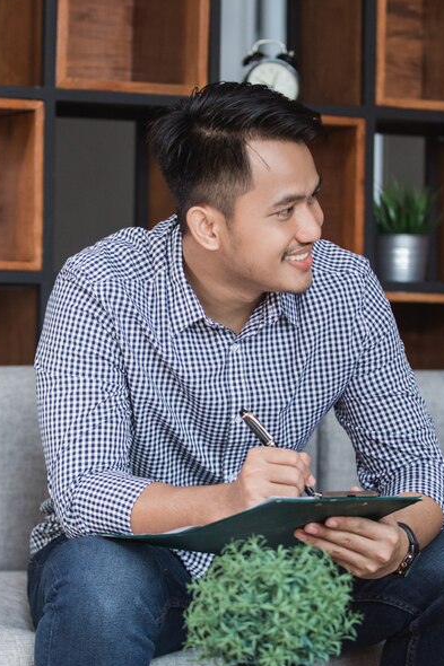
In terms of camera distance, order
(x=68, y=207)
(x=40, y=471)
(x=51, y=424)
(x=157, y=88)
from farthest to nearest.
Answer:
(x=68, y=207), (x=157, y=88), (x=40, y=471), (x=51, y=424)

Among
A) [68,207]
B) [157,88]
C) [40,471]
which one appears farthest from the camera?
[68,207]

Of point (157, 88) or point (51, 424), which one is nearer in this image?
point (51, 424)

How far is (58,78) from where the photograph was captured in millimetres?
2462

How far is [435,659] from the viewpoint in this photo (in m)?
1.55

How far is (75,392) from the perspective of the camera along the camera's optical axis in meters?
1.59

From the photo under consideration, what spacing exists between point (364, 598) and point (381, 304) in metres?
0.48

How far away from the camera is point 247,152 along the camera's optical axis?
1715 mm

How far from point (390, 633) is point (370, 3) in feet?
5.18

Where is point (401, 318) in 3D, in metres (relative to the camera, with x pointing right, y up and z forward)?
(0.47, 0.04, 3.00)

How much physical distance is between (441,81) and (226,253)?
1.43 meters

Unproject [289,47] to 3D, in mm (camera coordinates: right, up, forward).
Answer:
(178, 749, 2989)

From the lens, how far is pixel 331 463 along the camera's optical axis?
7.14 feet

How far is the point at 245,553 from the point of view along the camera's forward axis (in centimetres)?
126

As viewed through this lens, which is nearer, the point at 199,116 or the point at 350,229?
the point at 199,116

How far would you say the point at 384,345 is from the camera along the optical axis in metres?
1.82

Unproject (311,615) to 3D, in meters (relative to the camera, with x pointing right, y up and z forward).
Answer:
(0.08, -0.24, 0.98)

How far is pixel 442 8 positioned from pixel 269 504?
2.16 metres

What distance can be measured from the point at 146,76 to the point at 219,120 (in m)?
1.12

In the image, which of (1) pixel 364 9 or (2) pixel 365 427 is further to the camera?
(1) pixel 364 9

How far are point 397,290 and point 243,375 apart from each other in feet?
3.39

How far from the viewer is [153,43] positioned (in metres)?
2.76

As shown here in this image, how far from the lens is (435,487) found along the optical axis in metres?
1.69
